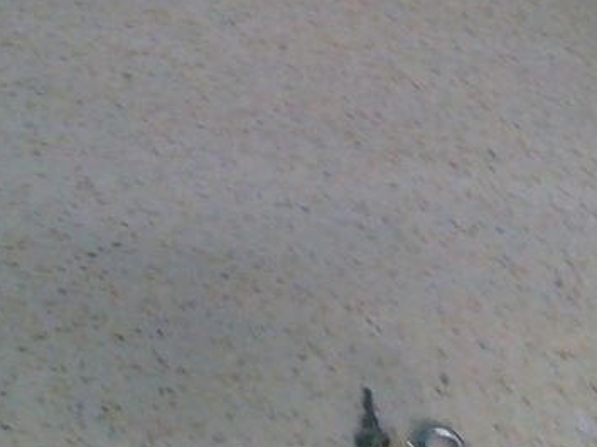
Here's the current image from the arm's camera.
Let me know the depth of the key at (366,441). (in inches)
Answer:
11
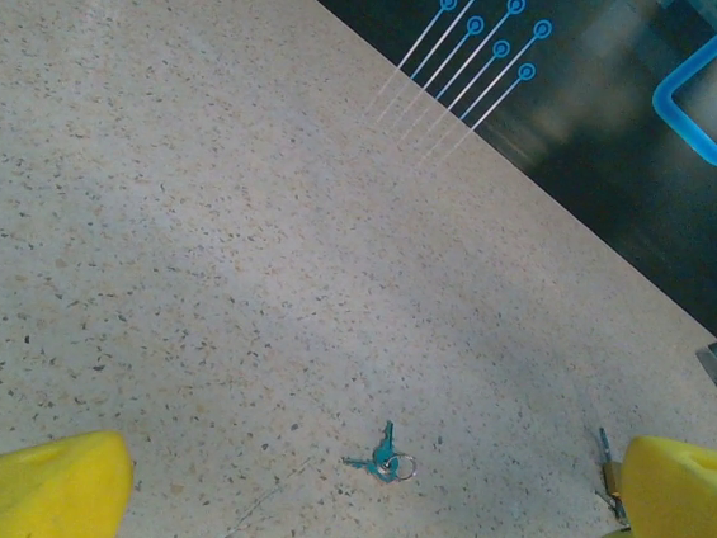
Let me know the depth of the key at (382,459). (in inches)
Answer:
10
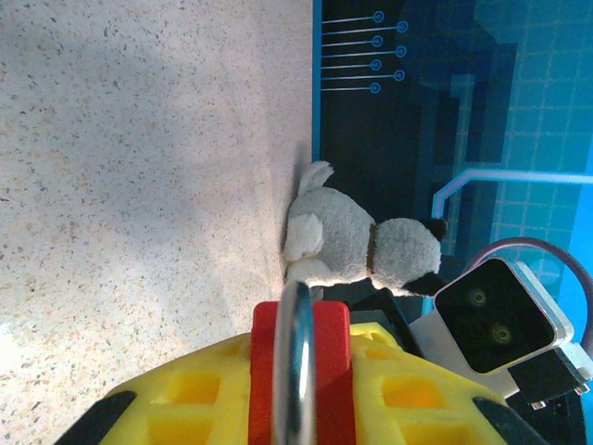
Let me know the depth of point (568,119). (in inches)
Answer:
20
